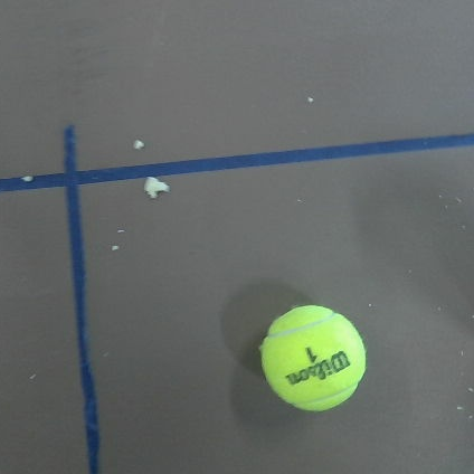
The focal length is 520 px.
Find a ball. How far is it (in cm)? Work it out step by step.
Location: (312, 348)
Edges: (268, 335), (359, 381)
Span in the image = sqrt((359 - 268)^2 + (381 - 335)^2) = 102 px
True span ≈ 6.0 cm
Depth = focal length * true span / span in the image = 520 * 6.0 / 102 = 30.6 cm
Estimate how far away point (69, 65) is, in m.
0.363
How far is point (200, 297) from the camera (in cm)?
35.9
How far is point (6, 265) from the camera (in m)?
0.354
